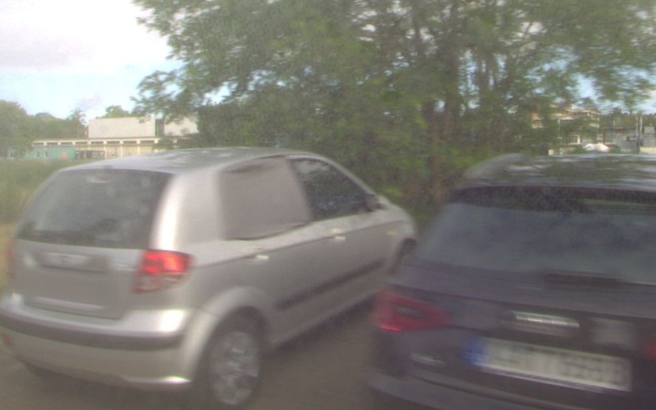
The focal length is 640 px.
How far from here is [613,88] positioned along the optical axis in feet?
35.8

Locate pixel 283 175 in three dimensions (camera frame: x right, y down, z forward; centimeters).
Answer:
(-31, -20, 442)

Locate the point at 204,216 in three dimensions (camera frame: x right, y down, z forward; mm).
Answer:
(-695, 62, 3633)

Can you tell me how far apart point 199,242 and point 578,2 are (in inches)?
296

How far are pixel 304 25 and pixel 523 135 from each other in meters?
9.35

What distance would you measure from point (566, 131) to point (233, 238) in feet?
42.5

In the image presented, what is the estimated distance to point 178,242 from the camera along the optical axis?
3465mm

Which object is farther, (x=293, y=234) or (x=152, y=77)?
(x=152, y=77)

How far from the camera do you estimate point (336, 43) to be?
6.78m

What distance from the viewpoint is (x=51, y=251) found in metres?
3.73

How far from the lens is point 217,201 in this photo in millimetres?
3736

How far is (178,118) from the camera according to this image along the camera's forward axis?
29.7 feet

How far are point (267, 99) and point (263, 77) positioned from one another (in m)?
0.39

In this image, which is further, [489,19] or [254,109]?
[254,109]

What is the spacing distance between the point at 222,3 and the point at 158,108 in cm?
298

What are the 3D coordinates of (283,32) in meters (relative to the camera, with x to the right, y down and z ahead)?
(-0.52, -1.94, 7.38)

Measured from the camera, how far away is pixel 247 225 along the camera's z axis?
3.96 m

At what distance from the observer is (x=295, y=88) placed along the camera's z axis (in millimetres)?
7529

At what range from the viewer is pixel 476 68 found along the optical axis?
15.0 m

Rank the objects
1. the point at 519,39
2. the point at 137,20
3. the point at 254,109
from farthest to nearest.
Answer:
the point at 137,20 → the point at 254,109 → the point at 519,39

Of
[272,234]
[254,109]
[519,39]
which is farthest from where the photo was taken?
[254,109]

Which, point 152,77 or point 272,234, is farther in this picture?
point 152,77

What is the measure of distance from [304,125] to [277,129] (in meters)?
0.88
